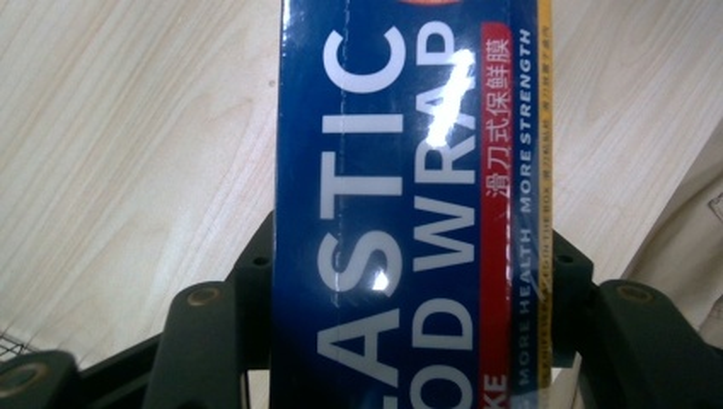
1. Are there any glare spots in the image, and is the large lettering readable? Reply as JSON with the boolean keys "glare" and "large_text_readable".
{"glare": true, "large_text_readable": true}
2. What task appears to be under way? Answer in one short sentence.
A gripper seems to be holding or grasping a box of plastic food wrap.
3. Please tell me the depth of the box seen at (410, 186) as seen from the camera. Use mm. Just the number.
67
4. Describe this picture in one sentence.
A mostly blue box with large white lettering and a red stripe with Chinese text sits between black gripper parts, above a light wood-grain surface.
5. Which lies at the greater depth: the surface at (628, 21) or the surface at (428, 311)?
surface at (628, 21)
